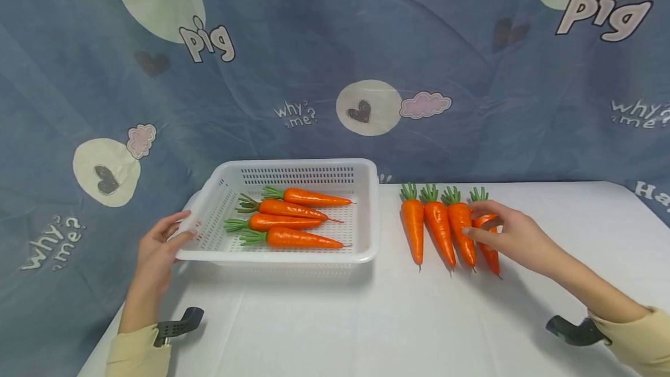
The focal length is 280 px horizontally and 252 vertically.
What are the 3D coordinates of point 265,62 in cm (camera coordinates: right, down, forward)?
(-12.3, -24.7, 48.9)

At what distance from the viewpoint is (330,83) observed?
1.635 ft

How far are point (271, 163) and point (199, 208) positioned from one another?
0.186 metres

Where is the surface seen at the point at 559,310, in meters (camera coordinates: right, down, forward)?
(0.347, 0.209, 0.425)

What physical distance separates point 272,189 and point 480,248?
441 millimetres

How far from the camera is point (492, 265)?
478 mm

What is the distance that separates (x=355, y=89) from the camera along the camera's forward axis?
1.634 feet

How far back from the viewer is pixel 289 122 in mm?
578

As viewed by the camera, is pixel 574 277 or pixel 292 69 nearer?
pixel 574 277

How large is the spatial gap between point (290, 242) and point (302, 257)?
4.3 centimetres

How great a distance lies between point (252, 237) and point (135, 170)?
0.256 m

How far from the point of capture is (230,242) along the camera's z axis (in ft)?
1.848

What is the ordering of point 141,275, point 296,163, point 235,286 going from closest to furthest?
point 141,275 → point 235,286 → point 296,163

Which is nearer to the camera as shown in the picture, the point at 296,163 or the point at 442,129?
the point at 442,129

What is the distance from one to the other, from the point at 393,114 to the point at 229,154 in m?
0.396

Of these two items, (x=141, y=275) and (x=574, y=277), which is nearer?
(x=574, y=277)

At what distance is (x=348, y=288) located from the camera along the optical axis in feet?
1.570

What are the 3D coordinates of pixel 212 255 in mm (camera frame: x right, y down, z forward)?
(-213, 130, 475)

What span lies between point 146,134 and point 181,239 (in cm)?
26.4

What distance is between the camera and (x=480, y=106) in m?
0.519

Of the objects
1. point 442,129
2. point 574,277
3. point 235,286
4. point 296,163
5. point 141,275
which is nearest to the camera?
point 574,277

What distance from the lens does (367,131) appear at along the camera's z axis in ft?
1.859

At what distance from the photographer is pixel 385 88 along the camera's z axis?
1.611ft
